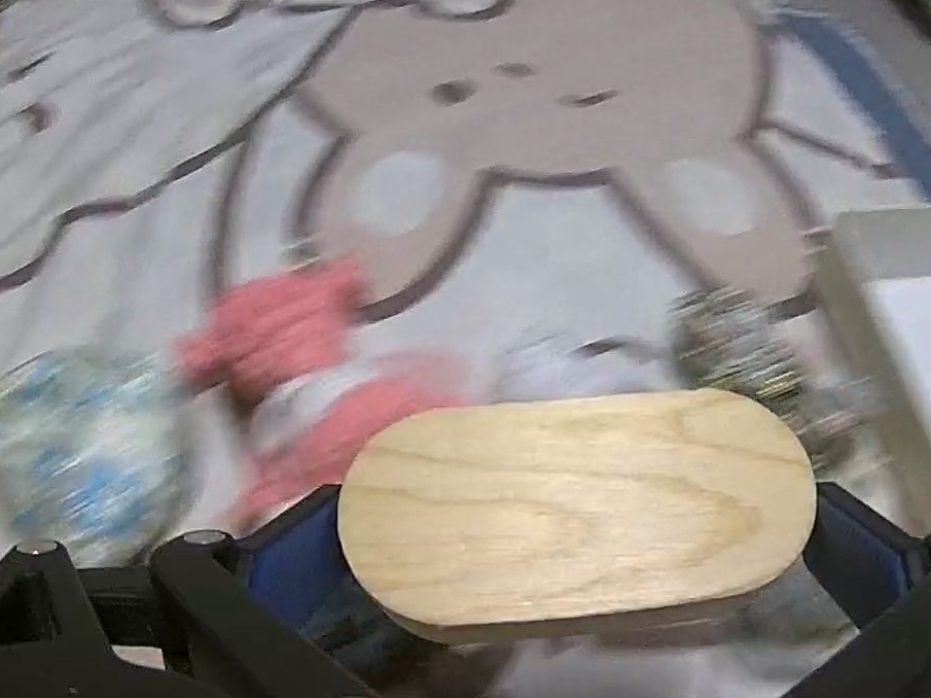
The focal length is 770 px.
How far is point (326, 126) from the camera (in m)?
0.418
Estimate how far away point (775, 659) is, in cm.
25.2
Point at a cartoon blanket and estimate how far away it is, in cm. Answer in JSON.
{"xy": [169, 140], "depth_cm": 39.8}
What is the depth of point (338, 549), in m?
0.130
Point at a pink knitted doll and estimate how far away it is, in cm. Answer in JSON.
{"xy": [305, 348], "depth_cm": 27.4}
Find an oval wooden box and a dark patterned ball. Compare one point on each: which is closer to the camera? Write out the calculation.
Oval wooden box: at (577, 519), depth ≈ 12.3 cm
Dark patterned ball: at (736, 337), depth ≈ 32.1 cm
Depths: 12.3 < 32.1
Closer: oval wooden box
